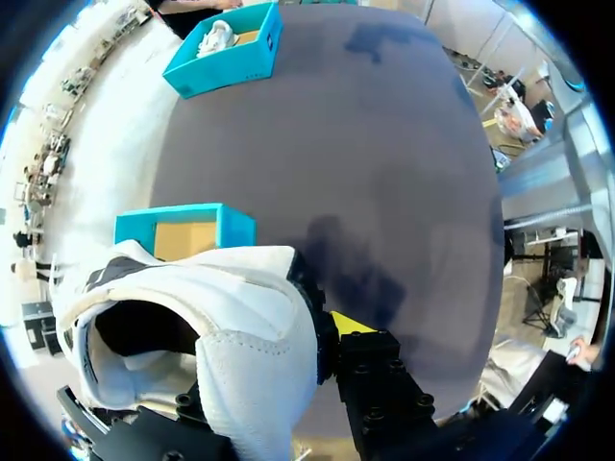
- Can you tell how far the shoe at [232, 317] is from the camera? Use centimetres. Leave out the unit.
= 6.0
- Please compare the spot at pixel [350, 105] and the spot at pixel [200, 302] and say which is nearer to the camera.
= spot at pixel [200, 302]
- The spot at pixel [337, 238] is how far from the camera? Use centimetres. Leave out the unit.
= 39.3
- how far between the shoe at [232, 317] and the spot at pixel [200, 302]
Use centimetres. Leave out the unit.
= 1.3
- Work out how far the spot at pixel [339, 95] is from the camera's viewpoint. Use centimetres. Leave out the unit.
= 41.4
